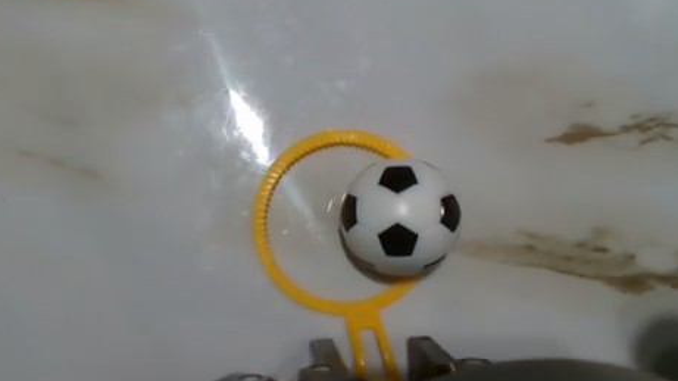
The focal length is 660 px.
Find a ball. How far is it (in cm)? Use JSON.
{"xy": [399, 228], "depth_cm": 18.5}
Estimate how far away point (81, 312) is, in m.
0.216
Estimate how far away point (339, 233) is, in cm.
21.7
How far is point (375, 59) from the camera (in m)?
0.221
